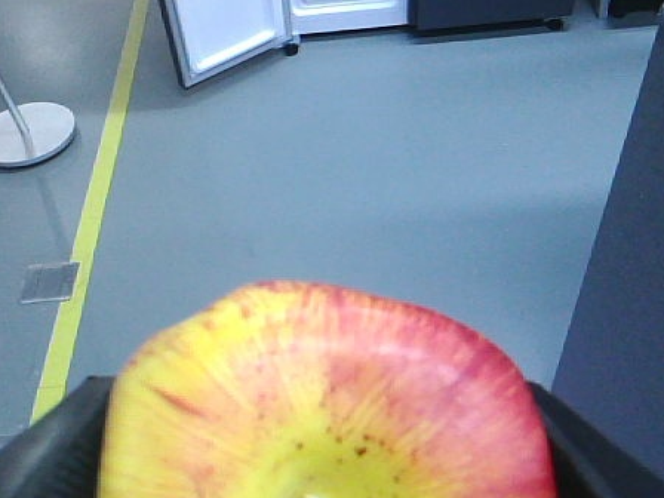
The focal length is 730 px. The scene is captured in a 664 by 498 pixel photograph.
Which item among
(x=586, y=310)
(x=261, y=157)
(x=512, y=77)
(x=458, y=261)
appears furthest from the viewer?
(x=512, y=77)

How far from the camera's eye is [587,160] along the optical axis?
1817mm

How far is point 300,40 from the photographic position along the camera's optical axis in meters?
2.266

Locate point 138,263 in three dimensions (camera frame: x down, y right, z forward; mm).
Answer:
(33, -444, 1672)

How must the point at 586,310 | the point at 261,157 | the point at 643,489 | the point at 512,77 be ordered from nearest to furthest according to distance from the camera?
the point at 643,489 → the point at 586,310 → the point at 261,157 → the point at 512,77

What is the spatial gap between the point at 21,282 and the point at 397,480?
1.725 metres

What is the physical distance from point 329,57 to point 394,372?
7.236ft

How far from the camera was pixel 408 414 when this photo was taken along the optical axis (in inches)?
3.61

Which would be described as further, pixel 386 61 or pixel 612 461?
pixel 386 61

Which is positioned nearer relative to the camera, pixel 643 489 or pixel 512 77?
pixel 643 489

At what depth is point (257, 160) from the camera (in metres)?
1.897

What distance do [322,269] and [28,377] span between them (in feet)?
2.117

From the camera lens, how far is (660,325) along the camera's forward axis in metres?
0.886

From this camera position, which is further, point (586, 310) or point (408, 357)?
point (586, 310)

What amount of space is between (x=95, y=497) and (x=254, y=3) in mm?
2107

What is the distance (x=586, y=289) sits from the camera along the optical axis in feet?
3.717

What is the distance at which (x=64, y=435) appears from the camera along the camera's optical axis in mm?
91

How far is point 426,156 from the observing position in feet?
6.121

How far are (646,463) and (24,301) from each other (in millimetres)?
1285

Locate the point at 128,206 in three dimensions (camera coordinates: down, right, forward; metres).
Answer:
(-0.105, -0.507, 1.811)

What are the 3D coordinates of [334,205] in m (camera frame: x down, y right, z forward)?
(-0.105, 0.005, 1.763)

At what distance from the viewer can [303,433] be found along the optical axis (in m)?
0.090

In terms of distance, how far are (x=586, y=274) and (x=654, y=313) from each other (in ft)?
0.752
